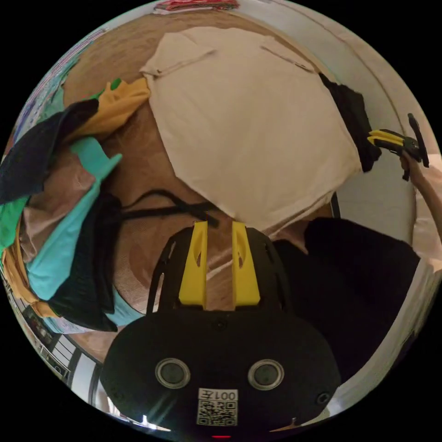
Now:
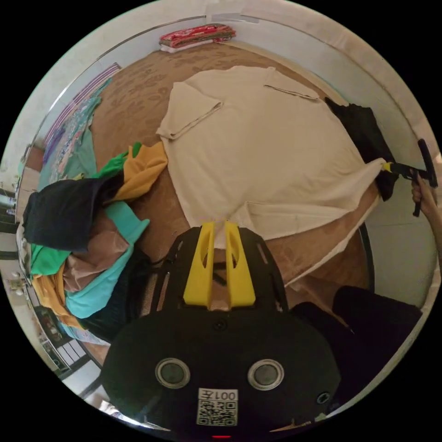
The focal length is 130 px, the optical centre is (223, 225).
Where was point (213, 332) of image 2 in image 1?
on the gripper
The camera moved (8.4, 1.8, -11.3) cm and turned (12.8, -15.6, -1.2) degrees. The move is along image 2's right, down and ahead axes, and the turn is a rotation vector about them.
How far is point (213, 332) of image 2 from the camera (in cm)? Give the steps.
Same point in image 1: it moves with the camera, so can't triangulate
Estimated depth: about 4.4 cm
